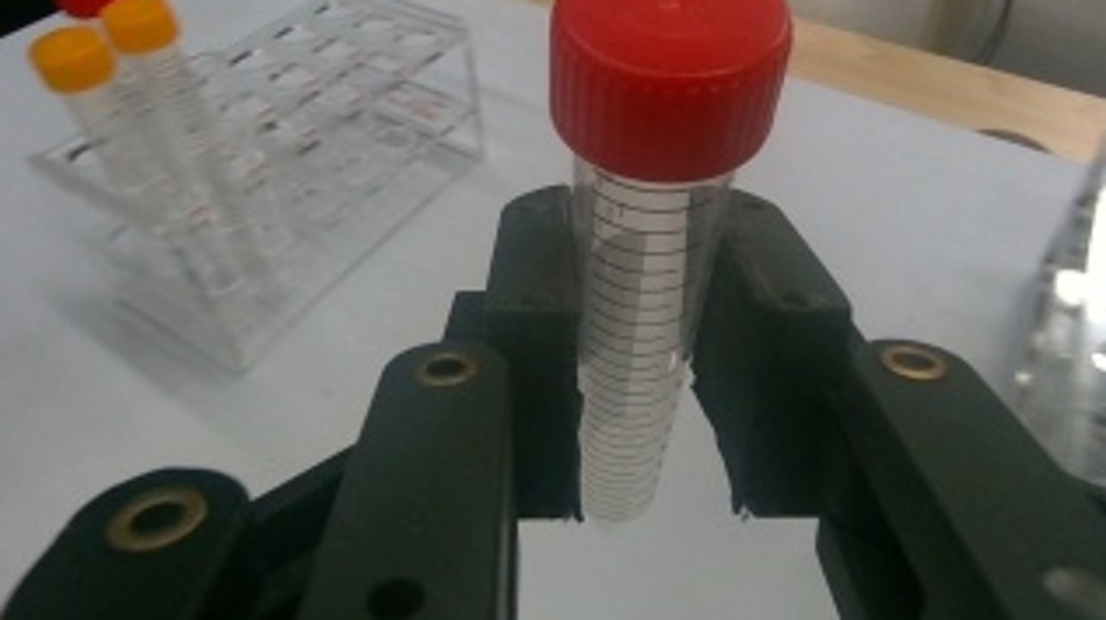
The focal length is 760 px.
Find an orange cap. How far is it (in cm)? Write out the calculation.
Pixel: (71, 61)
Edges: (58, 29), (88, 88)
Span in the image = sqrt((88 - 58)**2 + (88 - 29)**2) = 66 px
True span ~ 2.0 cm
Distance = focal length * true span / span in the image = 760 * 2.0 / 66 = 23.0 cm
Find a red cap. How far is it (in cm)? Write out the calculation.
Pixel: (670, 22)
Edges: (551, 64), (785, 64)
Span in the image = 785 - 551 = 234 px
True span ~ 2.0 cm
Distance = focal length * true span / span in the image = 760 * 2.0 / 234 = 6.5 cm
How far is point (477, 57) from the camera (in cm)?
44.2
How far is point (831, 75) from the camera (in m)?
0.455
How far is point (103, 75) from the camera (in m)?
0.228
